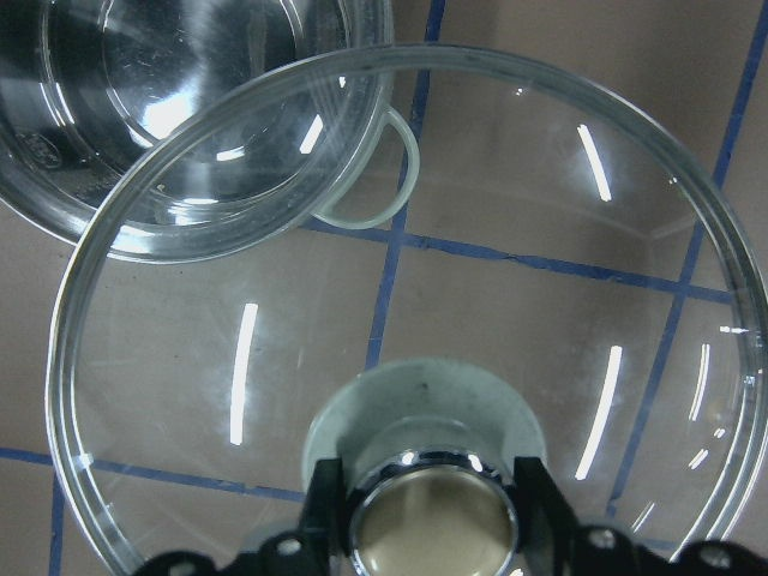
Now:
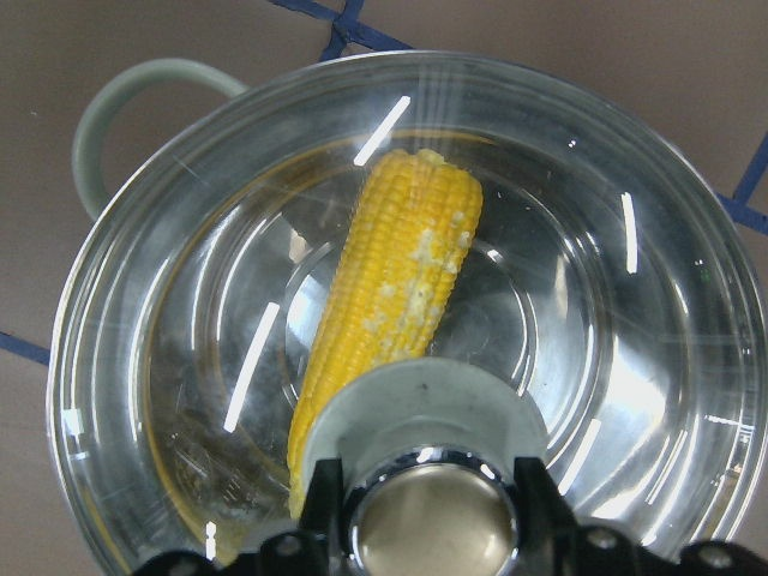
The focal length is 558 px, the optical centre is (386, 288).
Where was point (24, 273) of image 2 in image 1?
out of view
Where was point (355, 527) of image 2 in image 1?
moved
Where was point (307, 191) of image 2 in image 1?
out of view
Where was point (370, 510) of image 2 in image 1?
moved
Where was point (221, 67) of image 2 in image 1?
out of view
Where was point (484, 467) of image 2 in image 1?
moved
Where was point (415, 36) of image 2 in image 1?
out of view
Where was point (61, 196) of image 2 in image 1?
out of view
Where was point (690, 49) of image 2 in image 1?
out of view
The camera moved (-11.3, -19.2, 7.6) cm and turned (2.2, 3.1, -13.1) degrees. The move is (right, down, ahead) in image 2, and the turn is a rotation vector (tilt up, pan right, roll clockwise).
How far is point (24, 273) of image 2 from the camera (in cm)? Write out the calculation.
Match in image 1: out of view, so can't triangulate
Depth ≈ 31.5 cm
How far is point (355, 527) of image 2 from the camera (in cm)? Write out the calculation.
Match in image 1: it moved, so can't triangulate
Depth ≈ 13.1 cm
